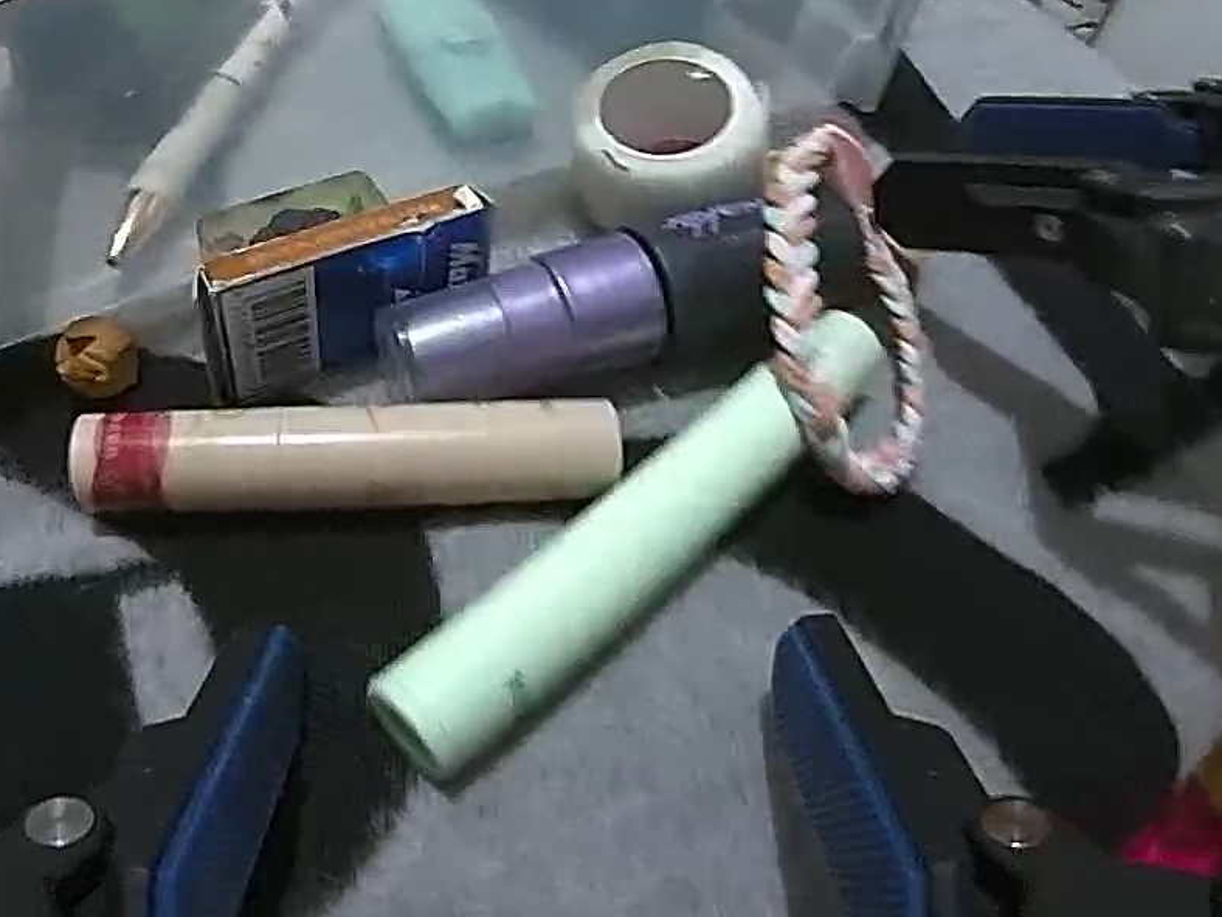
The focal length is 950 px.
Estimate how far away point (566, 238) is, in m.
0.191
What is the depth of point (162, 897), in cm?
6.7
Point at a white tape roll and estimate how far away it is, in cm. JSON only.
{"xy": [673, 129], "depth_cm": 18.3}
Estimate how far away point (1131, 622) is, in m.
0.147
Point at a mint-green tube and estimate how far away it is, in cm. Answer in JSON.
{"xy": [526, 640], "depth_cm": 11.9}
